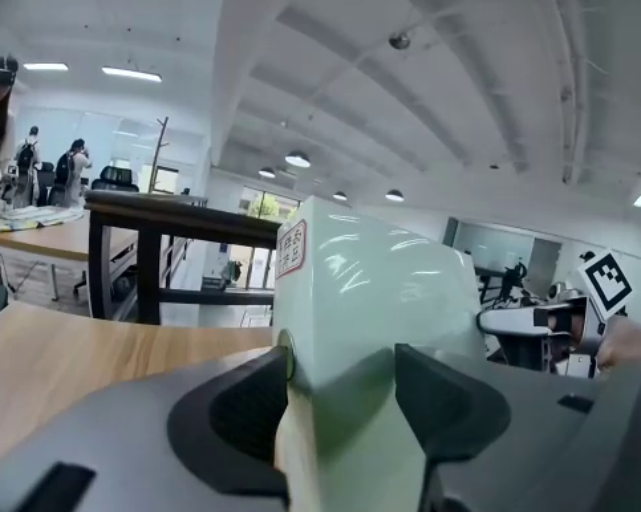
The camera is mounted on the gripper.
[request] Tell me the distance from the viewpoint to the spot at pixel <378, 192>.
A: 52.8 ft B: 24.7 ft
[reply] B
[request] the spot at pixel <459, 109> vs the spot at pixel <268, 296>, which is further away
A: the spot at pixel <268, 296> B: the spot at pixel <459, 109>
[reply] B
[request] the depth at the spot at pixel <301, 182>?
A: 24.8 ft B: 43.3 ft C: 75.8 ft
[reply] A
[request] Camera distance of the spot at pixel <398, 171>?
A: 98.3 ft B: 46.2 ft C: 10.2 ft D: 21.7 ft
[reply] D
[request] What depth does the camera see the spot at pixel <388, 179> at?
A: 35.1 ft B: 23.4 ft C: 10.4 ft D: 15.6 ft
[reply] B
[request] I want to know how far the spot at pixel <366, 187> is from the camera.
A: 52.1 ft B: 26.0 ft
[reply] B
[request] For the log: distance between the spot at pixel <378, 192> and the spot at pixel <301, 182>?
A: 17.0 ft B: 10.1 ft C: 3.5 ft D: 6.0 ft
[reply] B
